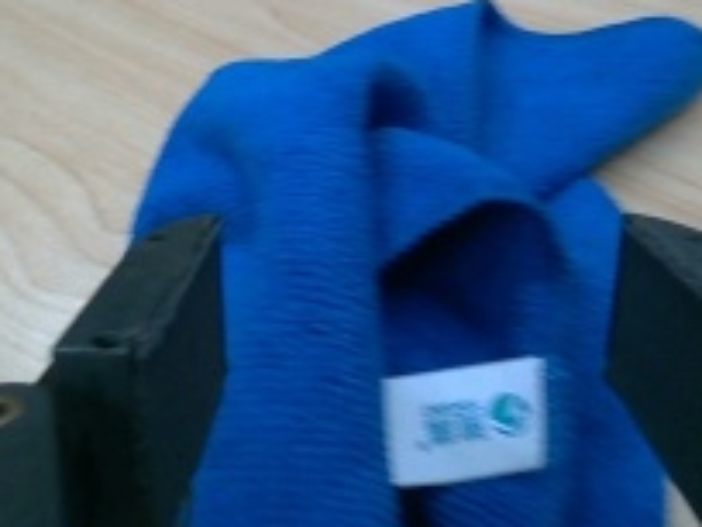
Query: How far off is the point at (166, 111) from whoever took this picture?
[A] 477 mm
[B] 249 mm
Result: B
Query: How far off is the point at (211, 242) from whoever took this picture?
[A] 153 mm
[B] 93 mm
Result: B
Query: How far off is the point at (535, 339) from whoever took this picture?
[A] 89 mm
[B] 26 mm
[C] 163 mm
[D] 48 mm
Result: C
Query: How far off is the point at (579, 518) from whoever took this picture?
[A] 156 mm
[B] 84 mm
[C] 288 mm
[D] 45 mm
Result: A
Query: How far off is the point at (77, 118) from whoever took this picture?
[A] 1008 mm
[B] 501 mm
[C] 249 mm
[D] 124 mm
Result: C
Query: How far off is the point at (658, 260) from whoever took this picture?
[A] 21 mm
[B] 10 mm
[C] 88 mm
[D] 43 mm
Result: C
